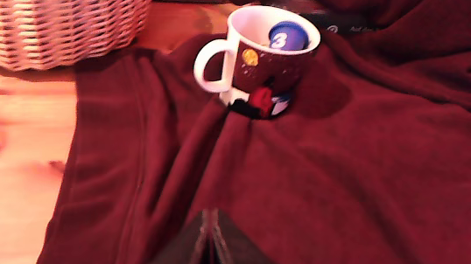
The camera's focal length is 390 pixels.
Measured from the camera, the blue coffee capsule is 14.4 inches away.
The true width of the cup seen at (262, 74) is 3.0 inches.
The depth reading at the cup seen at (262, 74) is 13.4 inches.
